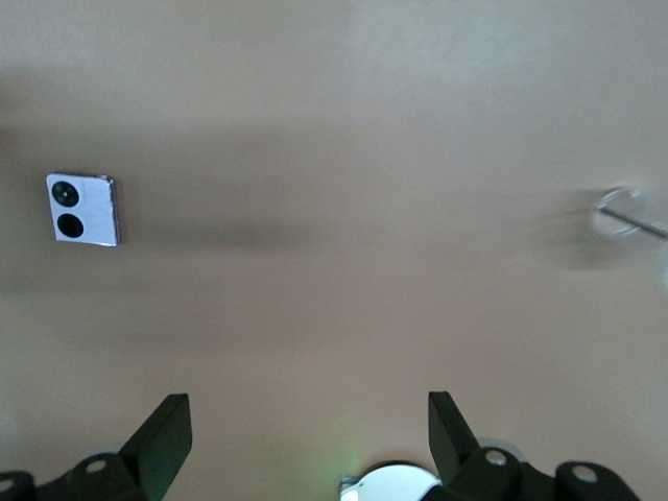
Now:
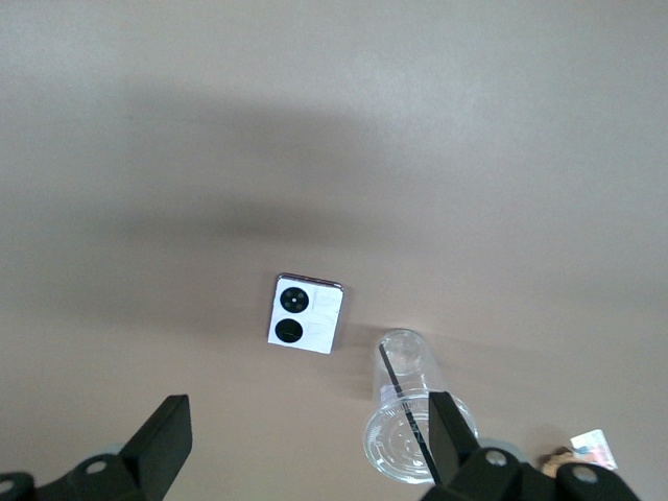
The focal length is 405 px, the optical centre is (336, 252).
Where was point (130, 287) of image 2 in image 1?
[353, 188]
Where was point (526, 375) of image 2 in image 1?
out of view
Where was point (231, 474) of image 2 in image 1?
[447, 368]
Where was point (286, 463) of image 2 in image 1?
[501, 349]
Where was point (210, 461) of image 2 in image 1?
[427, 359]
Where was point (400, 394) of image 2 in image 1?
out of view
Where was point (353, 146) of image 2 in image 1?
out of view
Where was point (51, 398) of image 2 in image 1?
[275, 317]
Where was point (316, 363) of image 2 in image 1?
[535, 238]
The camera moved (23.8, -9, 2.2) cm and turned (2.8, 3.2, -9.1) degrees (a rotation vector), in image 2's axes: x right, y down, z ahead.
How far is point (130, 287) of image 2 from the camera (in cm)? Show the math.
Match in image 1: (353, 188)
Lens distortion: small
Corrected for the turn = (353, 188) rotated by (-2.8, -3.2, 9.1) degrees = (339, 210)
Shift in x = 339 − 130 = 209 px
Pixels from centre = 339 − 336 = 3 px
Depth = (focal length × move right − pixels from centre × move ahead) ÷ shift = (405 × 23.8 − 3 × 2.2) ÷ 209 = (9639 − 6.6) ÷ 209 = 9632.4 ÷ 209 = 46.1 cm
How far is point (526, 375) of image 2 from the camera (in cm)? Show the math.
Match in image 1: out of view, so can't triangulate
Depth ≈ 48.1 cm
